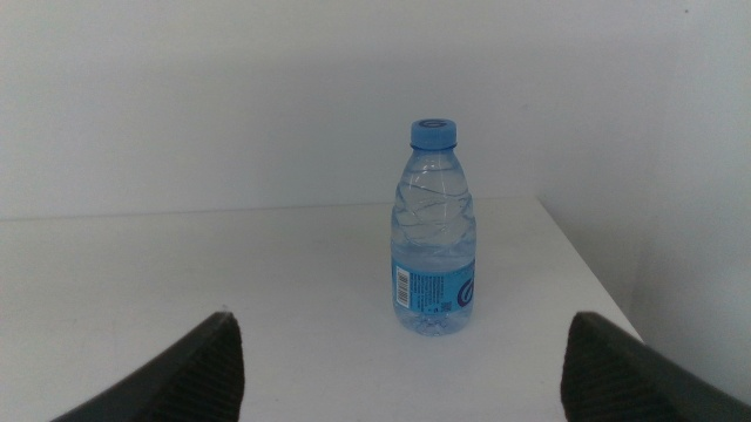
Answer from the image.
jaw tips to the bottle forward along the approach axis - 25.9 centimetres
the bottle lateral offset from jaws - right 3.6 centimetres
